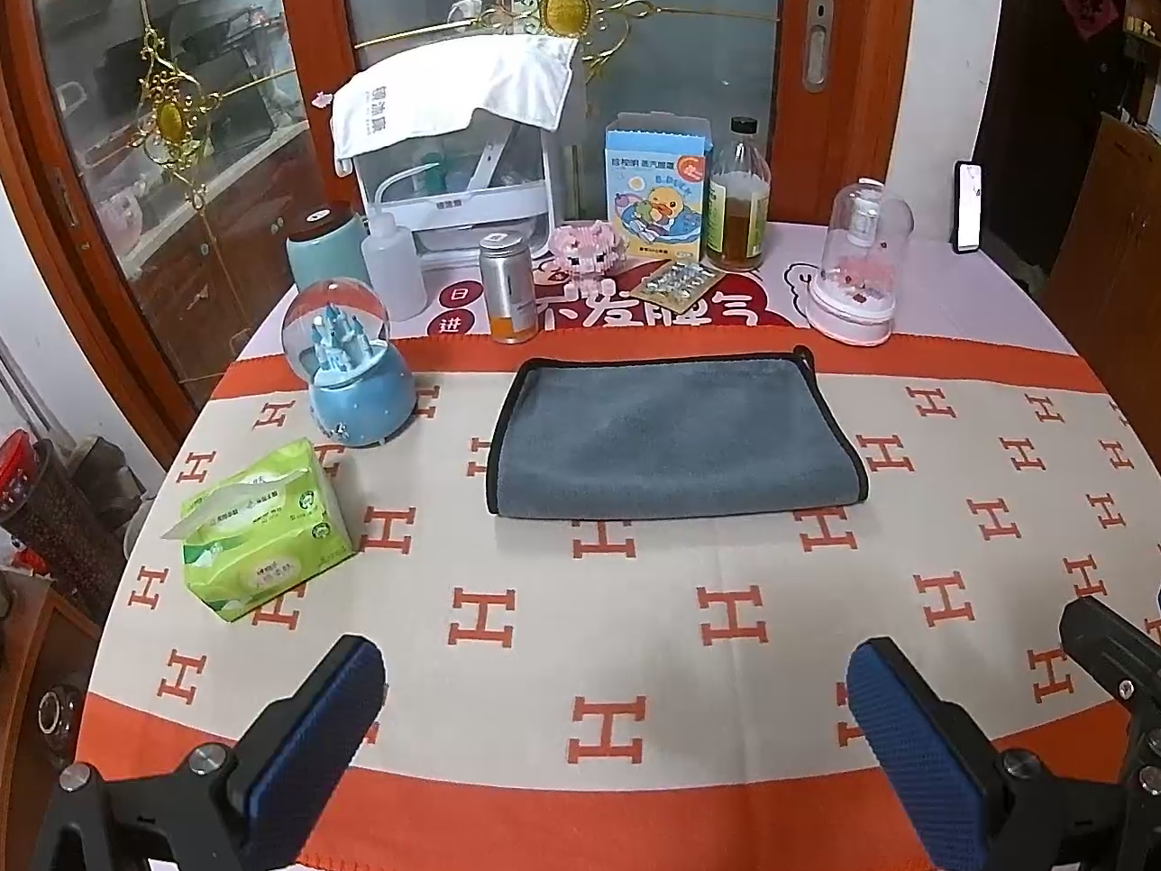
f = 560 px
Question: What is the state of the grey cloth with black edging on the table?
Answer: Folded

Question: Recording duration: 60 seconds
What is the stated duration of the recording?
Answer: The stated duration of the recording is 60 seconds.

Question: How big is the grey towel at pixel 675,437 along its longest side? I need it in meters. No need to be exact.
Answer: Around 0.29 metres.

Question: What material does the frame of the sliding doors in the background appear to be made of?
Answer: The door frame appears to be made of wood.

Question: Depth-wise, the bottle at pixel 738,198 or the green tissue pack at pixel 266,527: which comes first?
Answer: The green tissue pack.

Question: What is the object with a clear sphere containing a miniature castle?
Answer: A snow globe

